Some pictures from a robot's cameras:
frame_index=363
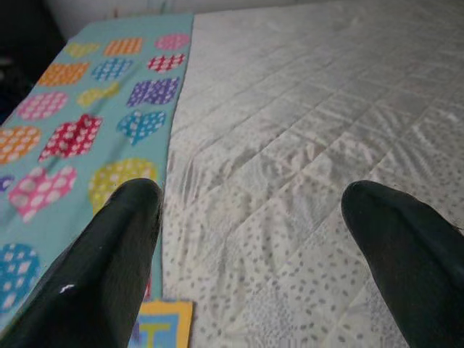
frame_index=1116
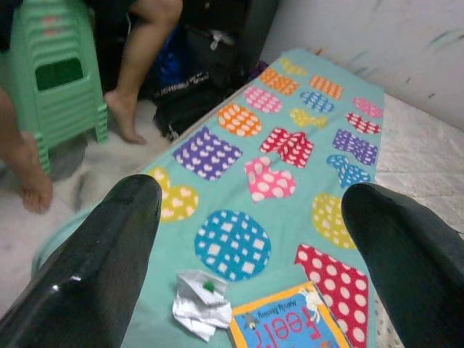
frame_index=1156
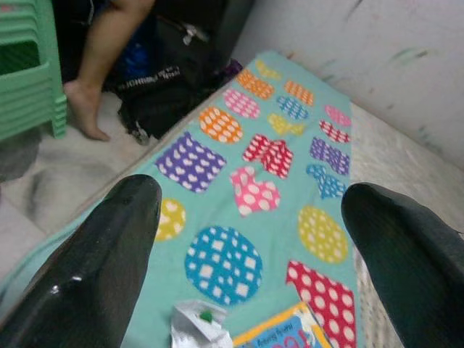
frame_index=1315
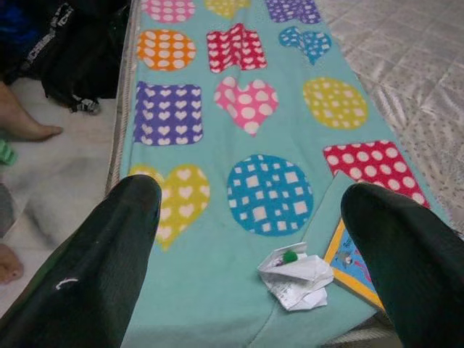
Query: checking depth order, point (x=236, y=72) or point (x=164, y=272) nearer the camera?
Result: point (x=164, y=272)
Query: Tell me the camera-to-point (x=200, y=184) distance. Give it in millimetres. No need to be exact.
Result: 425mm
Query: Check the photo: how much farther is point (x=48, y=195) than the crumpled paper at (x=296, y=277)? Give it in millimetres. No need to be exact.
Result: 476mm
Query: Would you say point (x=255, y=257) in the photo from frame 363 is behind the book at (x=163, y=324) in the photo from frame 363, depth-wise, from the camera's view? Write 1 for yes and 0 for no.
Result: 1
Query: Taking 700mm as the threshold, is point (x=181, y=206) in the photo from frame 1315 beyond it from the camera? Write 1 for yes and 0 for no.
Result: 0
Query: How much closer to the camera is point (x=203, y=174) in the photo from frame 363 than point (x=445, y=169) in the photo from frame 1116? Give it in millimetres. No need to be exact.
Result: 380mm
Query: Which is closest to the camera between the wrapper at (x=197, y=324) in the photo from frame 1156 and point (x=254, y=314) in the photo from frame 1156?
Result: the wrapper at (x=197, y=324) in the photo from frame 1156
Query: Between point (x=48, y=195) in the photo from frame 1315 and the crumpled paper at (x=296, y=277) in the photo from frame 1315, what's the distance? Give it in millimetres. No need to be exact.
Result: 760mm
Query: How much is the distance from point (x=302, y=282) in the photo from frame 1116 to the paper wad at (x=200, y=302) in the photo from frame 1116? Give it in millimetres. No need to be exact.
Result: 176mm
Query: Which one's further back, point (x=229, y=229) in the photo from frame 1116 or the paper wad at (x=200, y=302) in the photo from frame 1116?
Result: point (x=229, y=229) in the photo from frame 1116
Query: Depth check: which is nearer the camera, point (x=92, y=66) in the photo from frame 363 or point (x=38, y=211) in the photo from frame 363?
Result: point (x=38, y=211) in the photo from frame 363
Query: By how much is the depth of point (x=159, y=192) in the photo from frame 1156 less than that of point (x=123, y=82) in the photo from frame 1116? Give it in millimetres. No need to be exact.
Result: 915mm
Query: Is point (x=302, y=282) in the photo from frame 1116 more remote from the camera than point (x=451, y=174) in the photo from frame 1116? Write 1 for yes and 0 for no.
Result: 0
